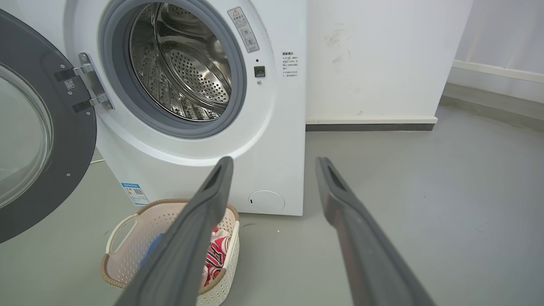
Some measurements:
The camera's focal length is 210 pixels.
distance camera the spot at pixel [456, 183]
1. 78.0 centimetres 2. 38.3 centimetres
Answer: 1
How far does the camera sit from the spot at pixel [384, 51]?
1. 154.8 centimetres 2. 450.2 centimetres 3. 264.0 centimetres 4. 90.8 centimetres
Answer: 4
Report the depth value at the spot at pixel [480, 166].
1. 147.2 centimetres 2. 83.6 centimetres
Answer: 2
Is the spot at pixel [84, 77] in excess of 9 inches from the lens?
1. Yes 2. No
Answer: 1
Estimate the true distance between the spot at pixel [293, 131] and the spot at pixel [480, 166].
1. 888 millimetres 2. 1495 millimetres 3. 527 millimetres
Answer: 1
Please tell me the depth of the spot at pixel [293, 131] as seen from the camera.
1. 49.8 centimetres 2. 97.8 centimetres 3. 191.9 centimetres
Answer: 1
